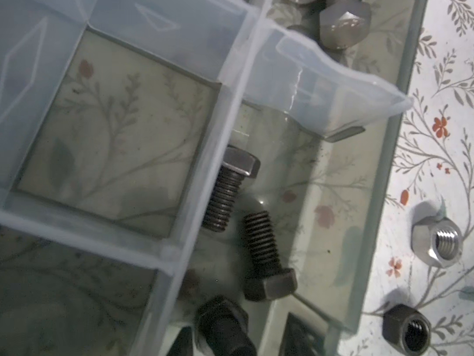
Would packing the black nut at (405,322) away shrink the tally of items left of the gripper in the camera's view?
A) no
B) yes
A) no

Suppose the silver nut at (437,235) is to be moved into the black hex-head metal screw at (271,282)'s column of the photo. Is the needed shift toward the right?
A) yes
B) no
B) no

Suppose the black hex-head metal screw at (271,282) stays put and the black nut at (405,322) gets nudged toward it. Seen from the camera, does the black nut at (405,322) slide left or right?
A) right
B) left
B) left

